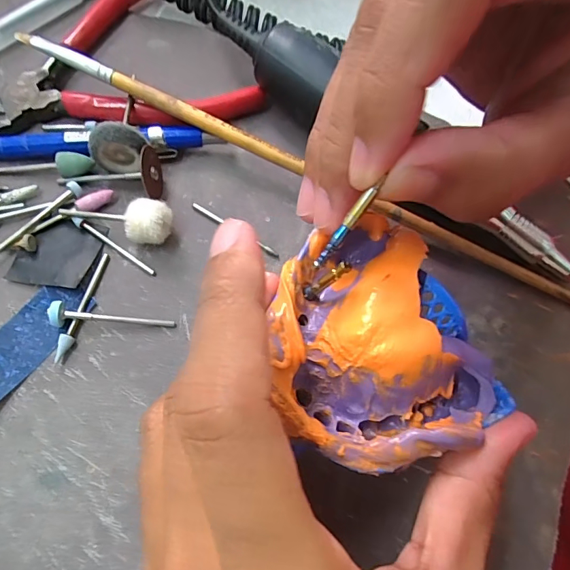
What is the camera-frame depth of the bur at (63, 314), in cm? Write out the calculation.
Edges: (48, 320), (173, 321)
Actual size across the view ≈ 4.9 cm
Size in the image = √((173 - 48)² + (321 - 320)²) = 125 px
Focal length ≈ 420 px
Depth = focal length × actual size / size in the image = 420 × 4.9 / 125 = 16.5 cm
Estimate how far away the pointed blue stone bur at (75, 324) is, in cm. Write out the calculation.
Edges: (103, 253), (57, 365)
Actual size across the view ≈ 4.8 cm
Size in the image = √((103 - 57)² + (365 - 253)²) = 121 px
Depth = focal length × actual size / size in the image = 420 × 4.8 / 121 = 16.7 cm
